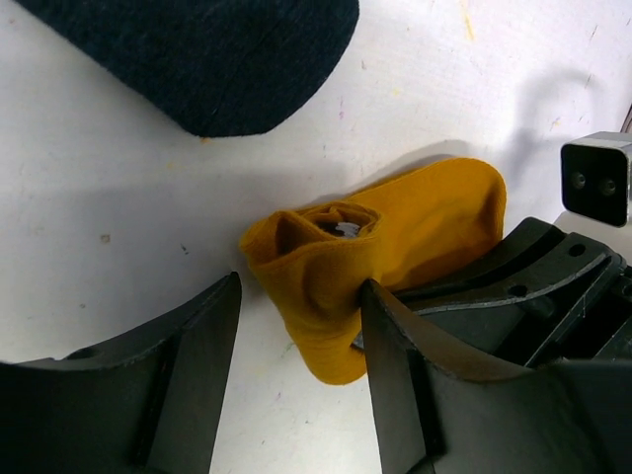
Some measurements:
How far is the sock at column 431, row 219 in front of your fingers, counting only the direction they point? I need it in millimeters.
51 mm

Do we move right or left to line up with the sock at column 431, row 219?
right

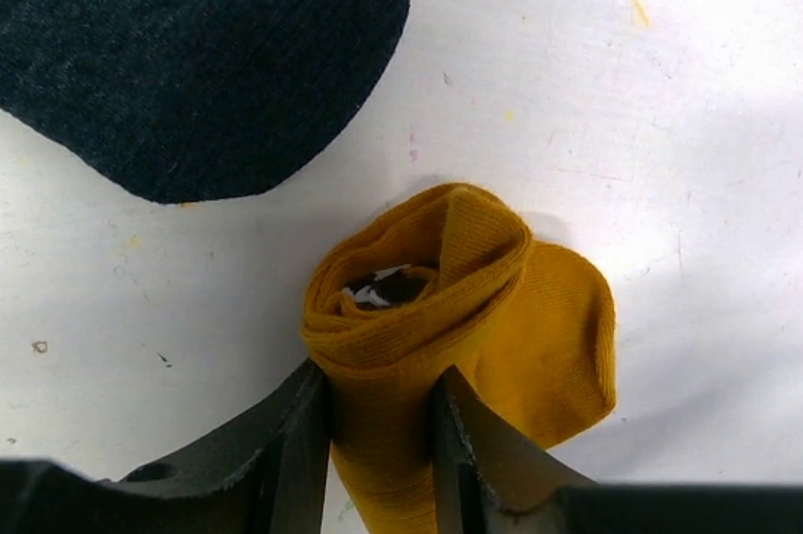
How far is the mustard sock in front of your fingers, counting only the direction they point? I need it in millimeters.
9 mm

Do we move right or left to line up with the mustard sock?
right

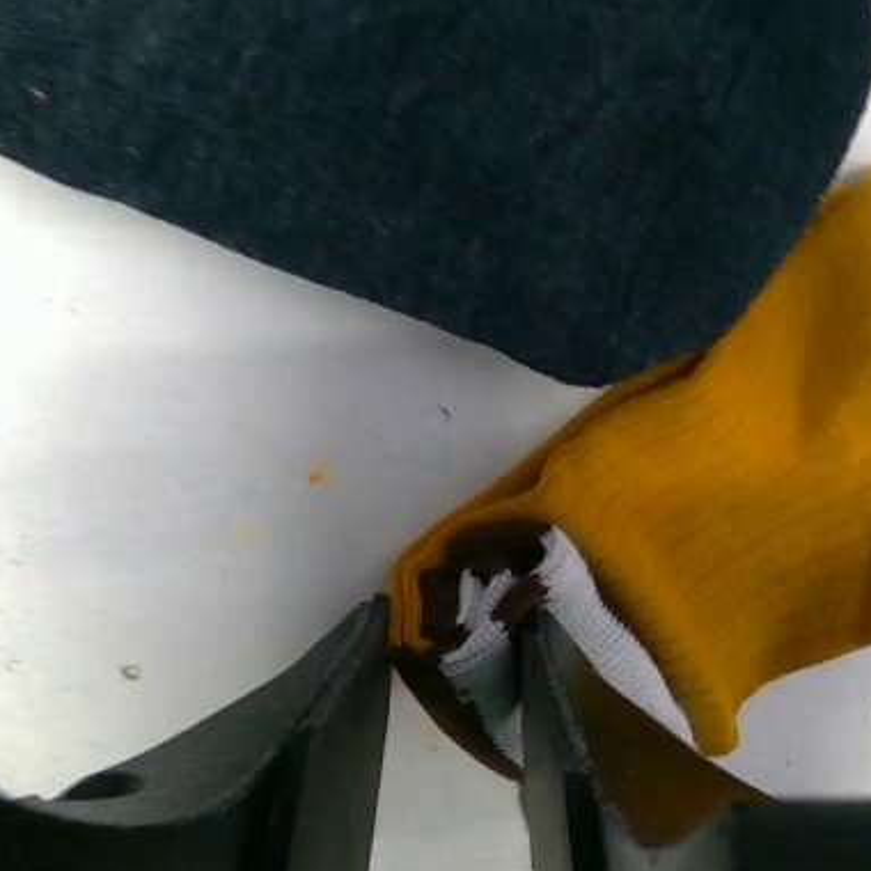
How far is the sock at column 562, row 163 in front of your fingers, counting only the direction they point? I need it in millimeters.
38 mm

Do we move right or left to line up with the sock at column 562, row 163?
right

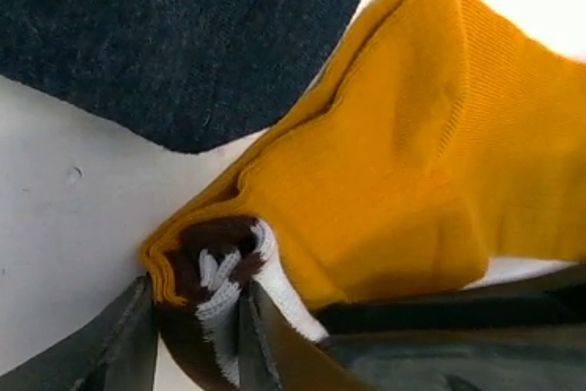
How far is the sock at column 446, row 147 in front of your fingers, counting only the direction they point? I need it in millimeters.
49 mm

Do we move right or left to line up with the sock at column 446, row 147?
right

